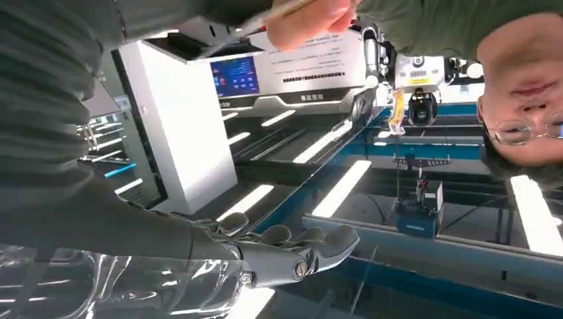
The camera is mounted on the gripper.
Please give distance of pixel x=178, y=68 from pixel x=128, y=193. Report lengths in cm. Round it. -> around 182 cm
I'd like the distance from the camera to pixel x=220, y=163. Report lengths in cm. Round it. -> around 420 cm
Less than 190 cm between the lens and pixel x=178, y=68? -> no
